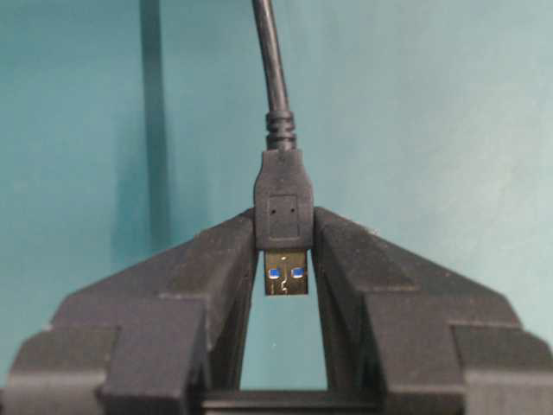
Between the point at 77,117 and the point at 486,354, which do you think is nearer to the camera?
the point at 486,354

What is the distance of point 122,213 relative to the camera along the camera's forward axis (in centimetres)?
19.7

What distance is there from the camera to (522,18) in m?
0.219

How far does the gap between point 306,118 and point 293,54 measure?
2.4 cm

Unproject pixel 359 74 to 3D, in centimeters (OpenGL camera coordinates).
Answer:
(3.5, 4.9, -20.8)

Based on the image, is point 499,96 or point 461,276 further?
point 499,96

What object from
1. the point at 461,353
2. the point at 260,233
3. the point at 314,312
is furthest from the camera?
the point at 314,312

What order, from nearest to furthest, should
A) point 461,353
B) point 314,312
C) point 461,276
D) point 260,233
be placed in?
point 461,353, point 461,276, point 260,233, point 314,312

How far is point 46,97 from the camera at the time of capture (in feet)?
0.617

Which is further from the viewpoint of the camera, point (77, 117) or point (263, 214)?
point (77, 117)

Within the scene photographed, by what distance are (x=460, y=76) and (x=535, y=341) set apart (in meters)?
0.149

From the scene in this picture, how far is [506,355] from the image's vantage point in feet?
0.281

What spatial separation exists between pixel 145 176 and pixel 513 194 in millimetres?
148

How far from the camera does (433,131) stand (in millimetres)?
217

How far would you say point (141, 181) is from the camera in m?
0.197

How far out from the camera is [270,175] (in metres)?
0.137

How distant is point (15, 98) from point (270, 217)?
4.22 inches

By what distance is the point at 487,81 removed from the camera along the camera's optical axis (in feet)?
0.718

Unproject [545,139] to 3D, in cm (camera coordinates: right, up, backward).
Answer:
(11.5, 2.7, -22.6)

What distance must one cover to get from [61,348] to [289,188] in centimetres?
6.7

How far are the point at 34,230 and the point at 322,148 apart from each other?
10.8cm

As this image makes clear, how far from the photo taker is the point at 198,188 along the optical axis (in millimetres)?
201

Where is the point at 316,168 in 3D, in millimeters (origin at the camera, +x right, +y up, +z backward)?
(19, 14, -209)
